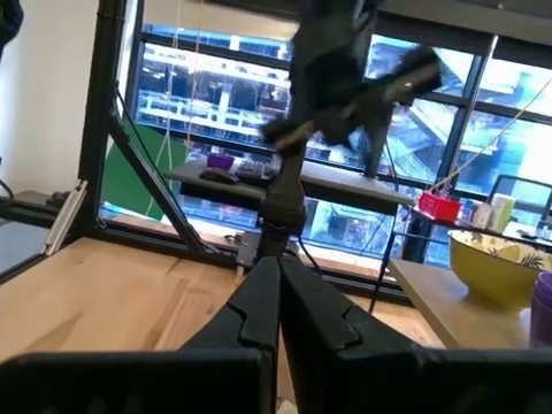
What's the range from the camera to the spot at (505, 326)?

13.6 in

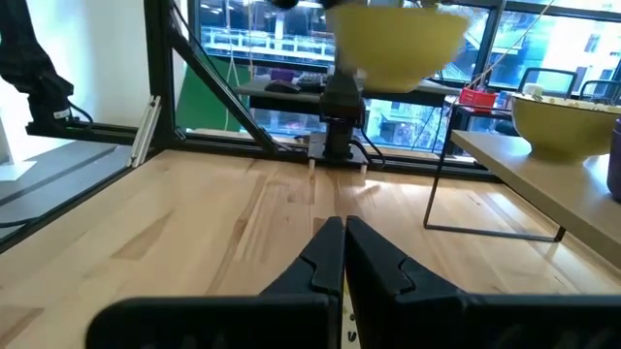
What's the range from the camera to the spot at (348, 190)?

22.1 in

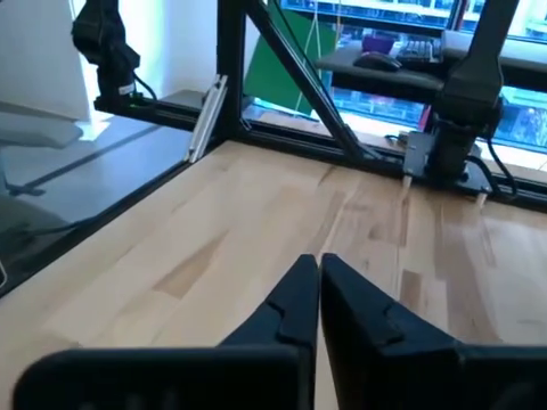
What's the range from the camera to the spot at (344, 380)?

3.0 in

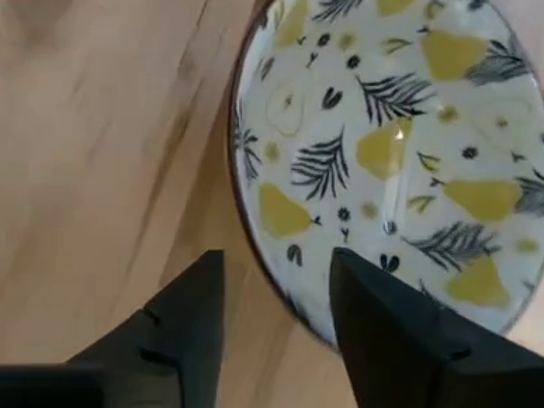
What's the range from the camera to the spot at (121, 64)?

5.8 in

